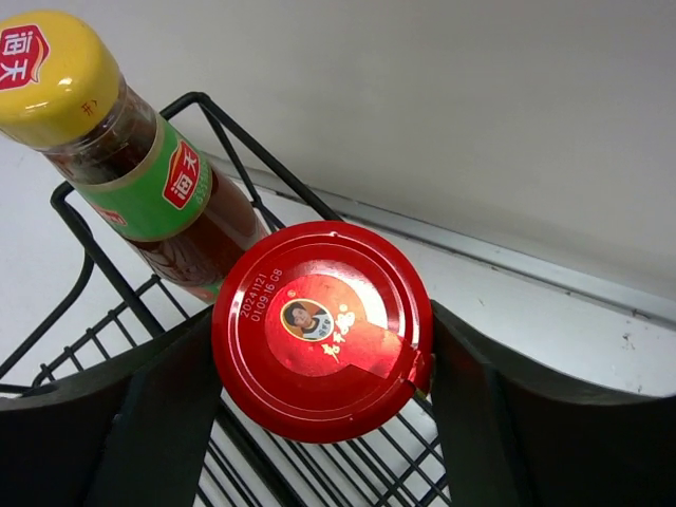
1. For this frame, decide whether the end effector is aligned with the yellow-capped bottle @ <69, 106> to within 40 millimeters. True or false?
false
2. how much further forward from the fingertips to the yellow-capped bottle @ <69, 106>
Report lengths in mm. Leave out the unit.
7
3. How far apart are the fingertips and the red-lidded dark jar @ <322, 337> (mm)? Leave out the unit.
34
